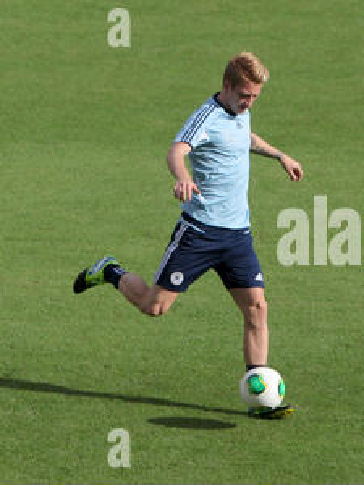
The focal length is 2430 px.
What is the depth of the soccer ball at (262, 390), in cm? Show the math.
Endpoints: (239, 387), (285, 387)
Real span ≈ 28.7 cm
Span in the image = 285 − 239 = 46 px
Depth = focal length × real span / span in the image = 2430 × 28.7 / 46 = 1516.1 cm
